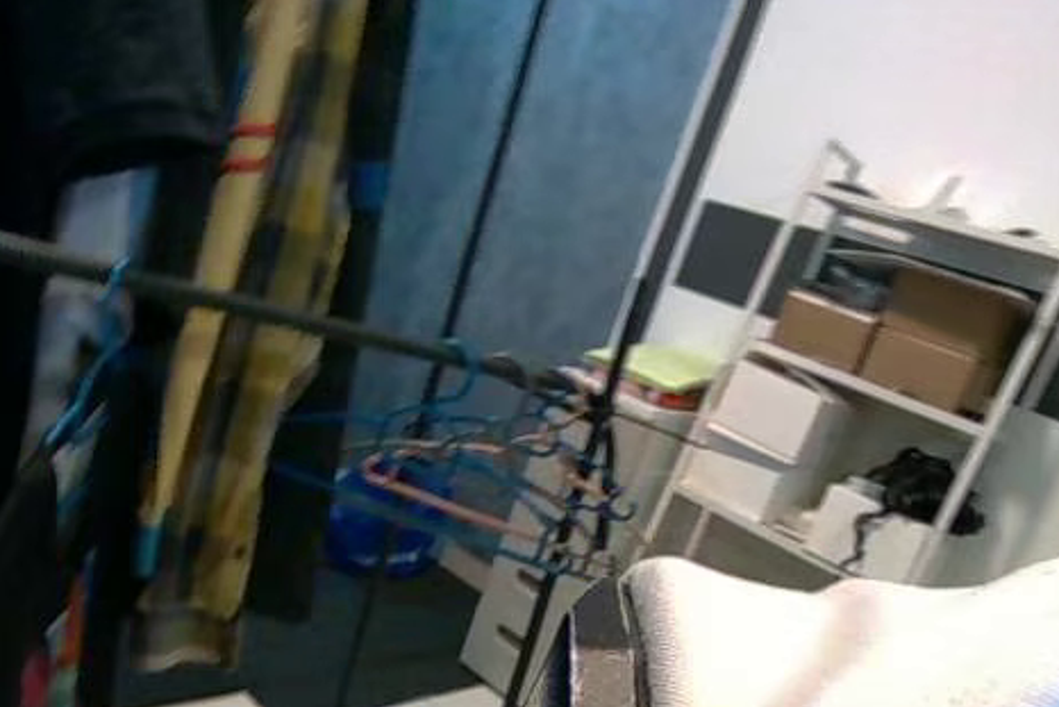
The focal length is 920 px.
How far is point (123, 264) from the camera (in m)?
0.589
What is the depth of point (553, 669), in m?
0.091
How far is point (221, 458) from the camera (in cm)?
77.0
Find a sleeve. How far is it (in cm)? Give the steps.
Pixel: (119, 82)
Opposite edges: (18, 67), (207, 37)
Apparent size = sqrt((207 - 18)**2 + (67 - 37)**2) = 191 px
Real size ~ 12.0 cm
Distance from the camera = focal length * real size / apparent size = 920 * 12.0 / 191 = 57.8 cm
